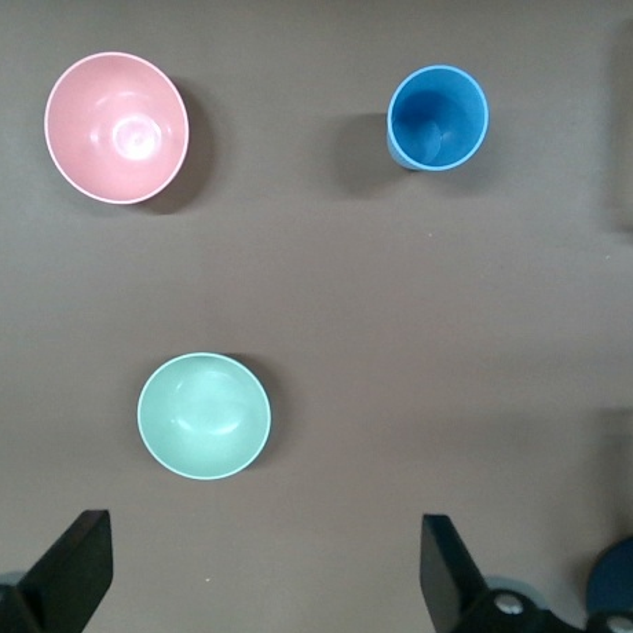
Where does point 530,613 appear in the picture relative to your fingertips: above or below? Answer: Point 530,613 appears below the fingertips in the picture.
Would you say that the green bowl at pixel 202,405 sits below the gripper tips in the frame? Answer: No.
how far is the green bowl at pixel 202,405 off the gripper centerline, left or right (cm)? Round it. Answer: 10 cm to the left, approximately.
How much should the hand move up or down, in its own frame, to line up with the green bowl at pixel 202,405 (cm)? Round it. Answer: Move the gripper 7 cm down.
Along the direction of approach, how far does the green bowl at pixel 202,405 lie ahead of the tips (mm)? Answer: 420 mm along the approach axis.
